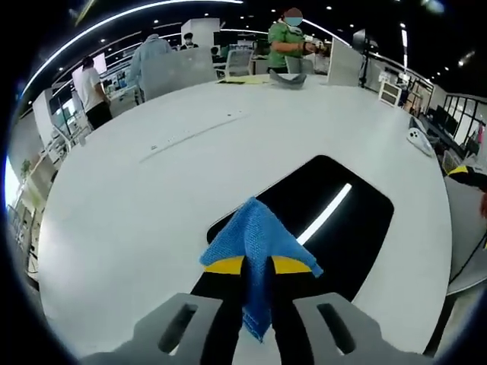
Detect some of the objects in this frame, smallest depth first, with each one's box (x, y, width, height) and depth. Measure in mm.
black glossy panel: [207, 156, 186, 144]; 148 mm
office chair: [141, 47, 76, 55]; 657 mm
yellow cloth: [218, 75, 51, 9]; 768 mm
office chair: [285, 56, 30, 19]; 1173 mm
office chair: [225, 49, 28, 28]; 2035 mm

